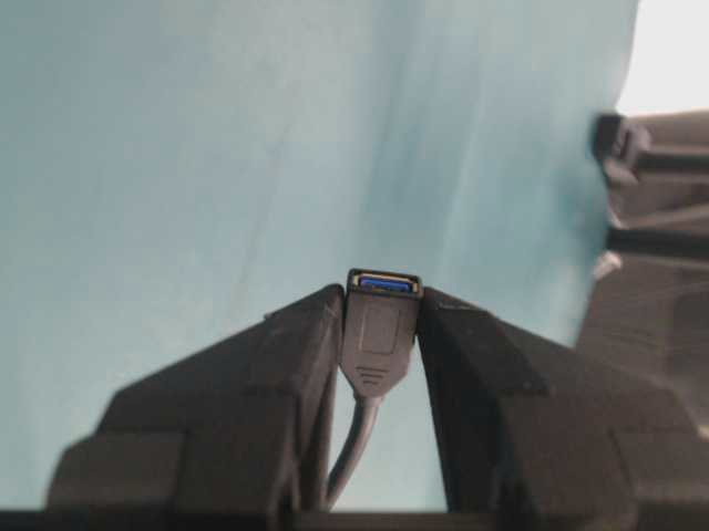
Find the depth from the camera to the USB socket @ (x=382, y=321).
The camera is 156 mm from the USB socket @ (x=382, y=321).
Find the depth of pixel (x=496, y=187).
The camera is 420 mm from pixel (x=496, y=187).
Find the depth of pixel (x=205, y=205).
The camera is 289 mm from pixel (x=205, y=205).
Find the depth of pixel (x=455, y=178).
The camera is 392 mm from pixel (x=455, y=178).
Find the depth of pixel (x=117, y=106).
The camera is 253 mm from pixel (x=117, y=106).
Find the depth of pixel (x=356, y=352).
The camera is 158 mm from pixel (x=356, y=352).
